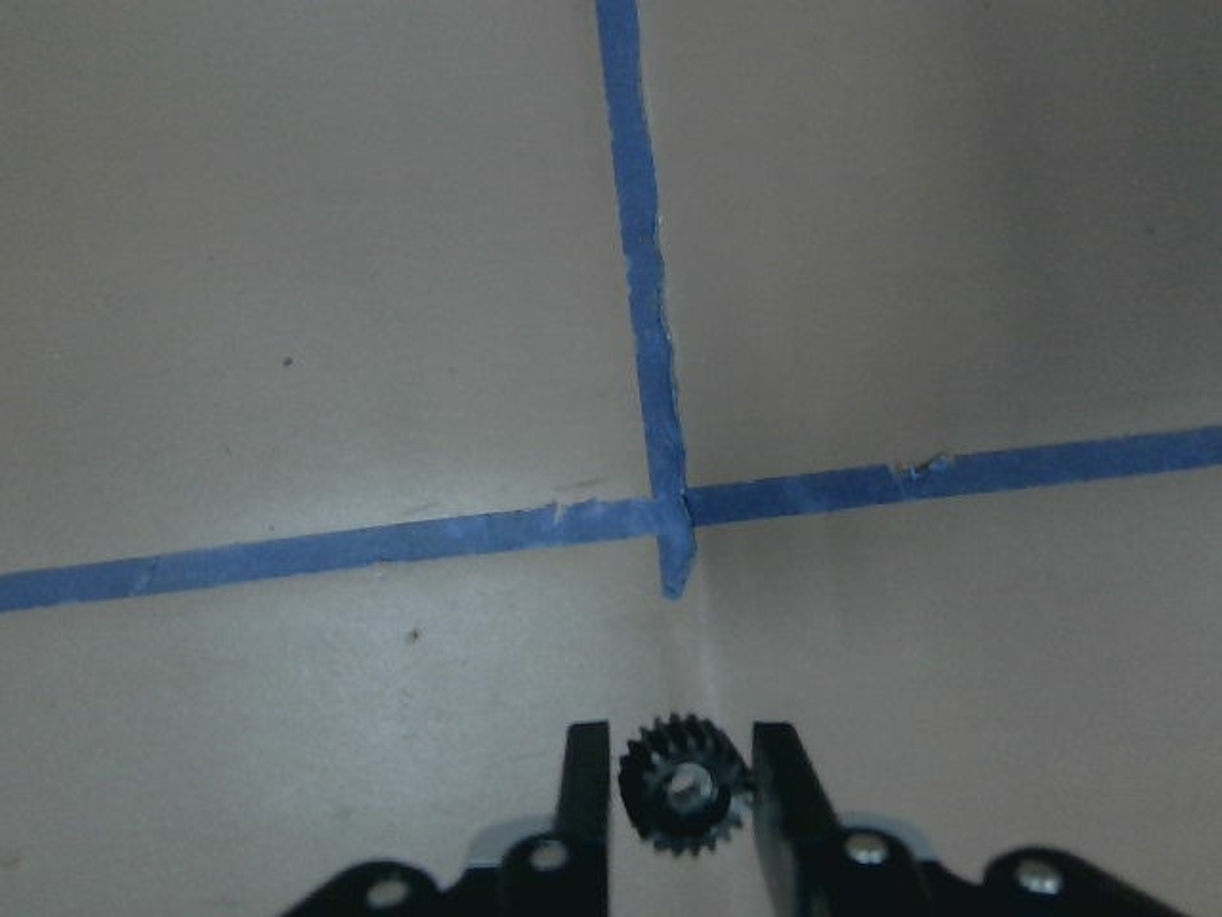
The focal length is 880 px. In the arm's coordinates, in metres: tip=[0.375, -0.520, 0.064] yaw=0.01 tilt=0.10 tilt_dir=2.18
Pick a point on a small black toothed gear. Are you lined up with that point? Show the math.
Small black toothed gear: pixel (684, 778)
Spot straight below the gripper: (682, 784)
Error right in the image ≈ 0.001 m
Error up in the image ≈ 0.004 m
Image right, in the arm's axes = (cos(yaw), sin(yaw)) = (cos(0.01), sin(0.01)) = (1.000, 0.010)
Image up, in the arm's axes = (-sin(yaw), cos(yaw)) = (-0.010, 1.000)
Move = error right · image right + error up · image up = 0.001 · (1.000, 0.010) + 0.004 · (-0.010, 1.000) = (0.001, 0.004) m
Target = tip + move = (0.375, -0.520) + (0.001, 0.004) = (0.376, -0.516) m
Distance to move = √(0.001² + 0.004²) = 0.004 m
Lined up (within 0.02 m)? 0.004 < 0.02, so yes
